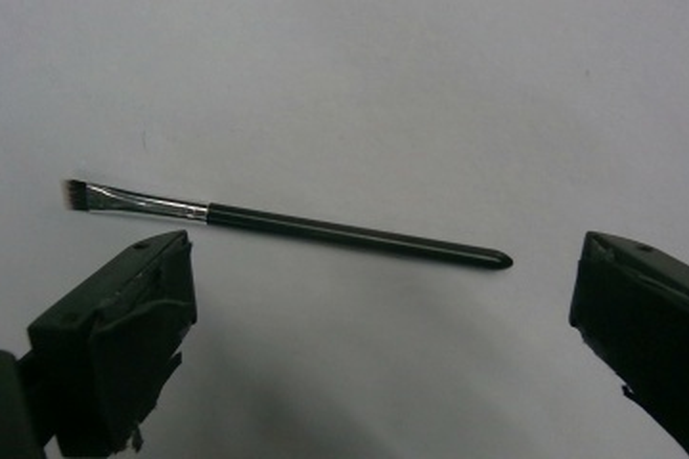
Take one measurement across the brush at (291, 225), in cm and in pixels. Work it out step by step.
Actual span ≈ 14.9 cm
Edges: (68, 194), (507, 256)
Span in the image = sqrt((507 - 68)^2 + (256 - 194)^2) = 443 px
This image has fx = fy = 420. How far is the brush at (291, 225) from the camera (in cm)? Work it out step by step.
Distance = focal length * actual span / span in the image = 420 * 14.9 / 443 = 14.1 cm
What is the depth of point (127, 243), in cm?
14.0
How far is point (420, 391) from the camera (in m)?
0.142
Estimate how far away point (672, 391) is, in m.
0.067
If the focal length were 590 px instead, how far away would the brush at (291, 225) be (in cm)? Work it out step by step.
Distance = focal length * actual span / span in the image = 590 * 14.9 / 443 = 19.8 cm
